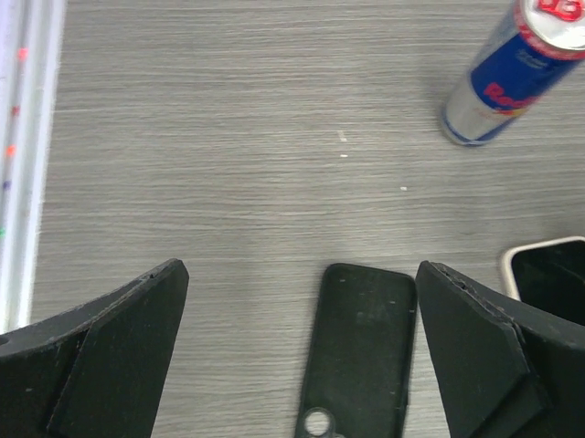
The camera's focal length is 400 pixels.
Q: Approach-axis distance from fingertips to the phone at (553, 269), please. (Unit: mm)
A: 83
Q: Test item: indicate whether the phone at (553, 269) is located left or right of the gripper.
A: right
